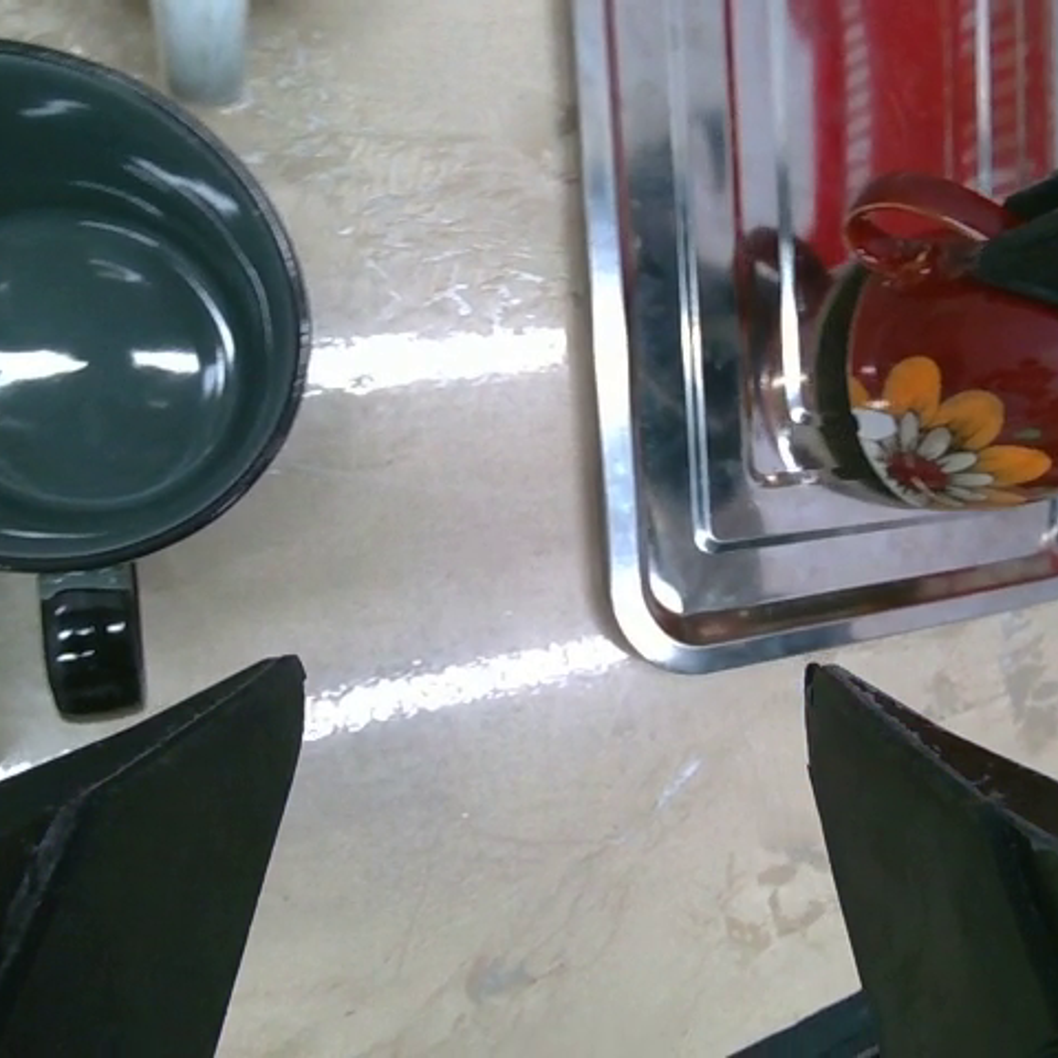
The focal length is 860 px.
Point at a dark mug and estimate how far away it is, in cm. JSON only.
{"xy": [56, 331], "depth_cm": 21.3}
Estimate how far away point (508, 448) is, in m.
0.278
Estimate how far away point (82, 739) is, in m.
0.231
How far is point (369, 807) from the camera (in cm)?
26.7
